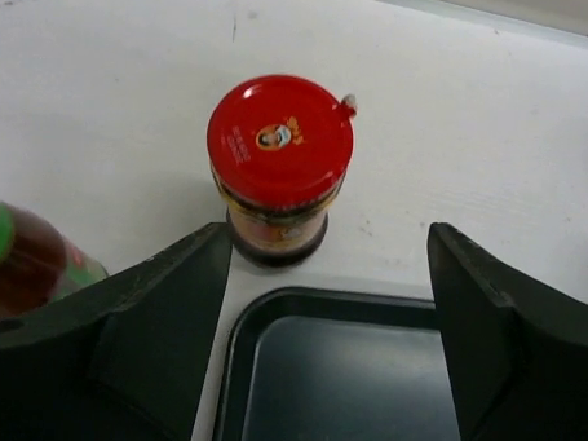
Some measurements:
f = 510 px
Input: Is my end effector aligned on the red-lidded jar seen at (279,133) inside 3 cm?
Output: No
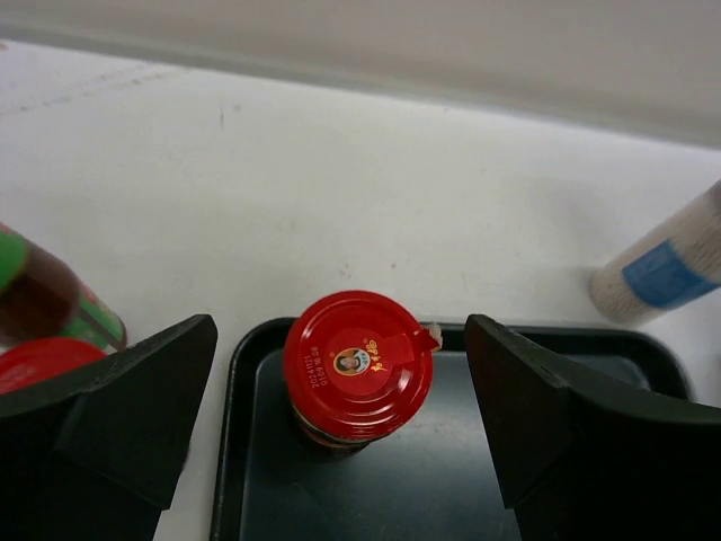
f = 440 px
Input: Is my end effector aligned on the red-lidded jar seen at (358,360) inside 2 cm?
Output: No
